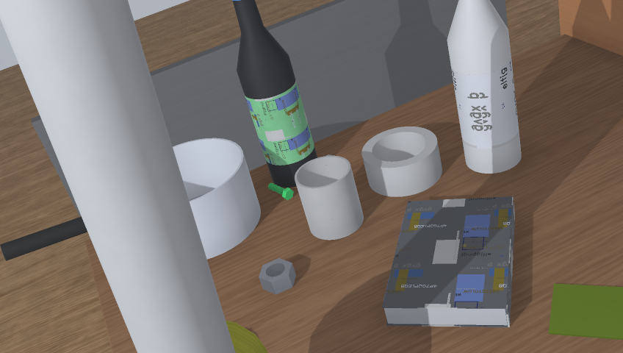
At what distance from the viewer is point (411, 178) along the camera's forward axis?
96.4 cm

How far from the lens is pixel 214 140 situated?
1.049 meters

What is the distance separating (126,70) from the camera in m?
0.415

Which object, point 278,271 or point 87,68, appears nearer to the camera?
point 87,68

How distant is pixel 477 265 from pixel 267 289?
0.256m

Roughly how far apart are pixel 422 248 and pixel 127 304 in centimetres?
42.4

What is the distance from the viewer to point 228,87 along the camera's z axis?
1283 mm

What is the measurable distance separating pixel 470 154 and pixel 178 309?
0.580 meters

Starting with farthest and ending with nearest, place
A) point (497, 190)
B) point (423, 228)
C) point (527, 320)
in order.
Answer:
point (497, 190)
point (423, 228)
point (527, 320)

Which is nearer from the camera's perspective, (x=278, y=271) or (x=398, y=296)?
(x=398, y=296)

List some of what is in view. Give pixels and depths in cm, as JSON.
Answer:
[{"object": "book", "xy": [453, 264], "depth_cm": 80.1}, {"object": "bolt", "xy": [281, 190], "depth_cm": 104.5}]

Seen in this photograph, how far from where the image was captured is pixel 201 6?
5006 mm

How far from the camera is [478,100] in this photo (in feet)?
3.007

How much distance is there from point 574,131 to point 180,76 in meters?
0.648

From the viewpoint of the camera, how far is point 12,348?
2372 mm

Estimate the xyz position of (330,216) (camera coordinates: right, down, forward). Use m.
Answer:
(0.024, 0.051, 0.917)

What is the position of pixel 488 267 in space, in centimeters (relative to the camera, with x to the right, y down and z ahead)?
(19.3, 9.9, 78.4)

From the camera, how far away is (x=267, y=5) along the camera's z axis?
4681mm
